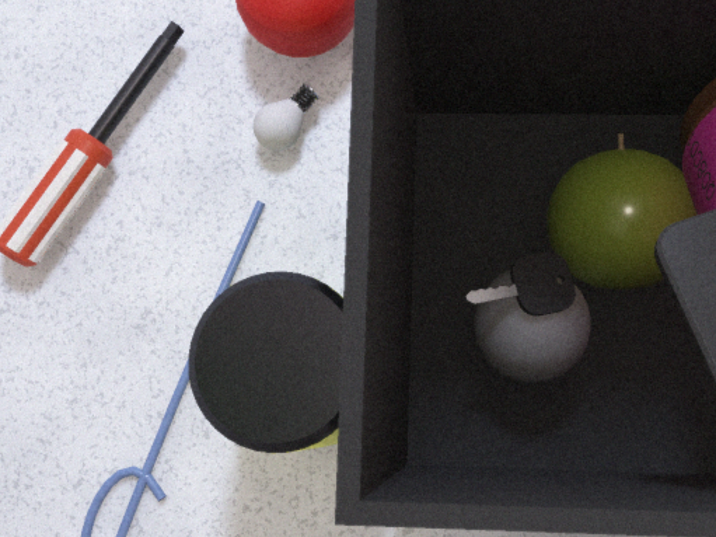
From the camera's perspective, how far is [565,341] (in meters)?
0.402

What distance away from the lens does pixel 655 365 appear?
0.445m

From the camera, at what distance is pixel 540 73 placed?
1.379 ft

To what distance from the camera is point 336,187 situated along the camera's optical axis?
1.586 feet

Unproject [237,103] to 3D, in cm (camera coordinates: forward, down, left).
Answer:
(49.8, -9.1, 6.6)

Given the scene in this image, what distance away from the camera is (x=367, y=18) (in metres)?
0.262

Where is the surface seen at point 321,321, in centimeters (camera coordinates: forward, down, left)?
(36.0, 2.2, 1.5)

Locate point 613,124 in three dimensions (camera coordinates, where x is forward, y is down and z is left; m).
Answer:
(0.469, -0.077, -0.136)

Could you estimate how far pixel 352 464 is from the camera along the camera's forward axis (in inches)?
9.45

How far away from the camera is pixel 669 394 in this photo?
0.442 meters

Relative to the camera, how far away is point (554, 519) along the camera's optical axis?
23.2cm

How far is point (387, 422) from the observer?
32.5 centimetres

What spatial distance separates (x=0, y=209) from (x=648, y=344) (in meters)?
0.357
